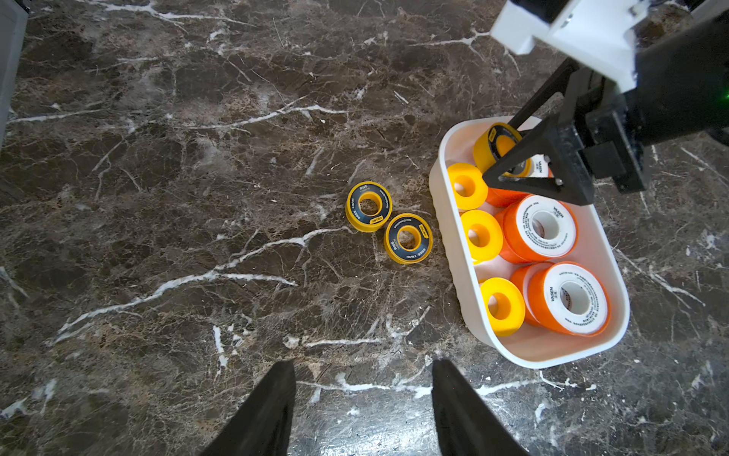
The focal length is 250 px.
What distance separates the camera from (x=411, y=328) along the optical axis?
0.951 ft

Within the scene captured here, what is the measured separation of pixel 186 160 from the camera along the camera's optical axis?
307 millimetres

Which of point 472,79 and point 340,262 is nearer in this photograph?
point 340,262

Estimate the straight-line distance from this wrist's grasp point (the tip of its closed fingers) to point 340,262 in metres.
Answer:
0.20

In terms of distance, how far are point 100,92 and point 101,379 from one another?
0.31 metres

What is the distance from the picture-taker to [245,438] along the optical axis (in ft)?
0.20

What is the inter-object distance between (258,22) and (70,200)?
316mm

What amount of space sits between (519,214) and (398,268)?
0.485ft

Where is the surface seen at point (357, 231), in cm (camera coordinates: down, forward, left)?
(0.5, 31.0, 0.4)

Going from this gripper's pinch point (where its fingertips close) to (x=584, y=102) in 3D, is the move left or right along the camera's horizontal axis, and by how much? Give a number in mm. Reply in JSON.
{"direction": "right", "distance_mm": 145}

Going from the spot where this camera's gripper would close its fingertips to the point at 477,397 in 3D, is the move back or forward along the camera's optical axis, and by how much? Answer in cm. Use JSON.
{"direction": "back", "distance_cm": 2.3}

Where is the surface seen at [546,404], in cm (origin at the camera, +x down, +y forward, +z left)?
(18.6, 28.7, -20.9)

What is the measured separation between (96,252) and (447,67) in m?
0.50

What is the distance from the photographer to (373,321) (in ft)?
0.94

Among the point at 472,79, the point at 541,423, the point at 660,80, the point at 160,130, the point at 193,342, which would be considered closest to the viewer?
the point at 660,80

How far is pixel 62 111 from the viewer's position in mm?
303

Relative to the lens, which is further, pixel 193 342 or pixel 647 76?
pixel 193 342

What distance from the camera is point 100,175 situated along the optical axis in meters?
0.29

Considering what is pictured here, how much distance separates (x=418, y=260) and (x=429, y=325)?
0.231 feet

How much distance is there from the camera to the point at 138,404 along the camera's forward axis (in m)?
0.24

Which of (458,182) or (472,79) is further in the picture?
(472,79)

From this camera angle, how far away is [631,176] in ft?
0.53

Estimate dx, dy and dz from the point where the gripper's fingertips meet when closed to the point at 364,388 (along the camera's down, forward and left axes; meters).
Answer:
(0.108, 0.174, -0.003)

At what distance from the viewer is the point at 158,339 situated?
0.26 metres

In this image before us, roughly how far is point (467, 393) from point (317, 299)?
0.744ft

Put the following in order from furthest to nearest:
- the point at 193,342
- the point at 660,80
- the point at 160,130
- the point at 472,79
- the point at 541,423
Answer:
1. the point at 472,79
2. the point at 160,130
3. the point at 541,423
4. the point at 193,342
5. the point at 660,80

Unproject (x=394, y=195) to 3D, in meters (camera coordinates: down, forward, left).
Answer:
(-0.038, 0.328, -0.043)
